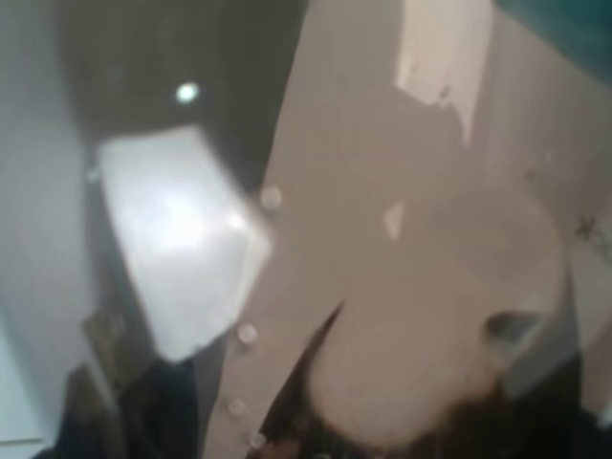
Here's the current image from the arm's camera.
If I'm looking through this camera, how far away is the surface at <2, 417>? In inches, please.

16.9

